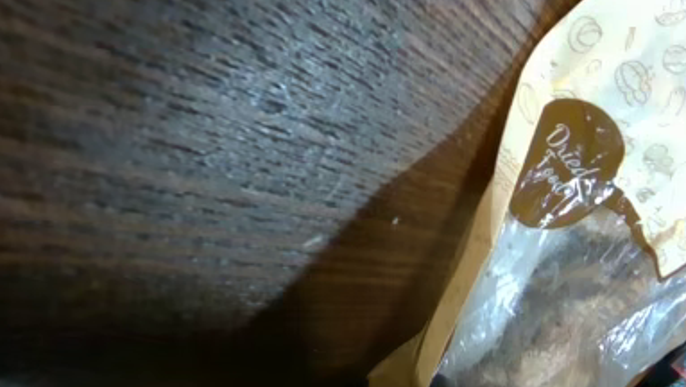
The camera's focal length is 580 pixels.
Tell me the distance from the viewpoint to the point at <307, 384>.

Approximately 9.3 cm.

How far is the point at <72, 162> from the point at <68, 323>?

It comes to 1.7 cm.

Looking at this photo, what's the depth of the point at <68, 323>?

Close to 5.7 cm.

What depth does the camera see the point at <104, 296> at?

5.8 cm.

